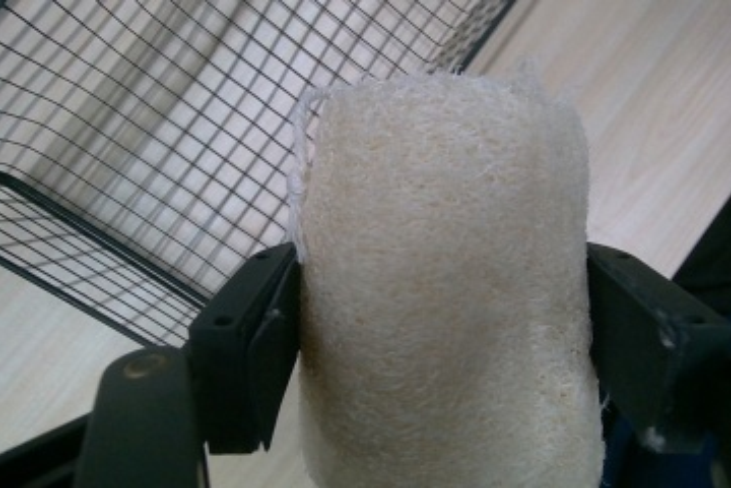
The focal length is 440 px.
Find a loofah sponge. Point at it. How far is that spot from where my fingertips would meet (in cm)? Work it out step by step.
Where the fingertips would meet: pixel (433, 273), depth ≈ 11.4 cm
Loofah sponge: pixel (451, 399), depth ≈ 7.8 cm
Ahead = object depth − fingertip depth = 7.8 − 11.4 = -3.6 cm
Right of the fingertips ≈ 0.0 cm
Down from the fingertips ≈ 2.0 cm
Straight-line distance = √(ahead² + right² + down²) = √((-3.6)² + 0.0² + 2.0²) = 4.1 cm
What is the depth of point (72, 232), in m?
0.227
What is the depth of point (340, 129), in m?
0.084
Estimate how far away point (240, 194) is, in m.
0.246
